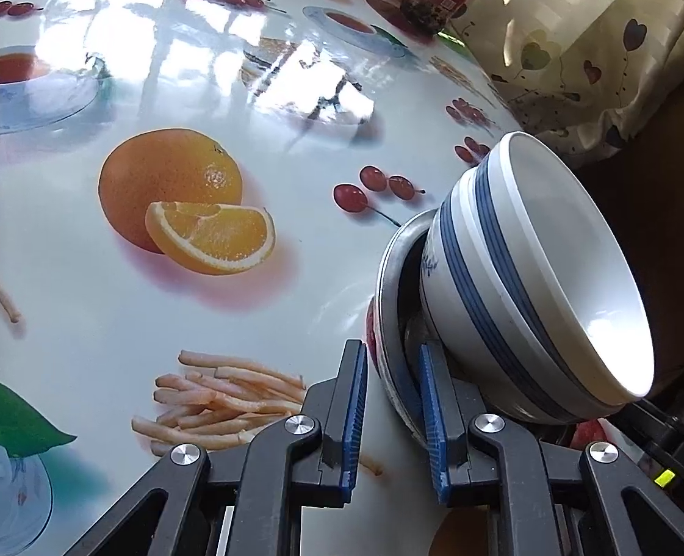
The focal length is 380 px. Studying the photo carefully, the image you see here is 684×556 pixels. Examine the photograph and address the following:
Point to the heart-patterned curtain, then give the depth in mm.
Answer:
[637, 0], 356 mm

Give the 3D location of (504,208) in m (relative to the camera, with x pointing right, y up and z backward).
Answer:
(0.043, 0.019, -0.093)

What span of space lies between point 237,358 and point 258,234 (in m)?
0.054

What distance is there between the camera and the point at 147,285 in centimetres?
12.3

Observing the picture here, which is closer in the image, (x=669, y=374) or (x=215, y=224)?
(x=215, y=224)

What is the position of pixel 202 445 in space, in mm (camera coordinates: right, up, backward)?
(-48, -56, -111)

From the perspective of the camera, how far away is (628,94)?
46.4cm

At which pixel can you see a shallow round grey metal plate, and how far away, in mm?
(393, 274), 130 mm

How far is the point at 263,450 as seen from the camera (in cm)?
7.3

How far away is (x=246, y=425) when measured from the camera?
12.2 centimetres

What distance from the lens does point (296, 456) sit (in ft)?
0.245

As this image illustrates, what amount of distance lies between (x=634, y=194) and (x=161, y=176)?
42.03 inches

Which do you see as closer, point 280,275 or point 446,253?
point 446,253

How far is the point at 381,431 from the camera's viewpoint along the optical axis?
14.6 centimetres

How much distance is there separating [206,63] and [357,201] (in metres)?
0.122

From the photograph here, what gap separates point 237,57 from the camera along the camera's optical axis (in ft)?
0.643

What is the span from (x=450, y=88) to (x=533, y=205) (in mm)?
248

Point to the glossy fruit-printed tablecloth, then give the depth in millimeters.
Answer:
[149, 104], 151 millimeters

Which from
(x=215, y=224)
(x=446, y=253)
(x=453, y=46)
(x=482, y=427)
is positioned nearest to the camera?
(x=482, y=427)

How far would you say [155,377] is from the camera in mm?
113
